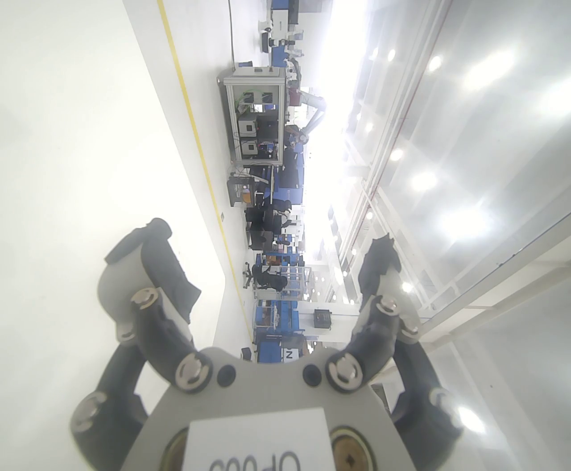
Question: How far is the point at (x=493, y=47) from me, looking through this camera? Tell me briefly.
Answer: 3.51 m from the camera.

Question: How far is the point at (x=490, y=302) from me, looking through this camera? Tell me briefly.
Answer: 4.12 m from the camera.

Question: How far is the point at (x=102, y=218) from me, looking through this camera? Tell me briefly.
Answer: 0.30 m from the camera.

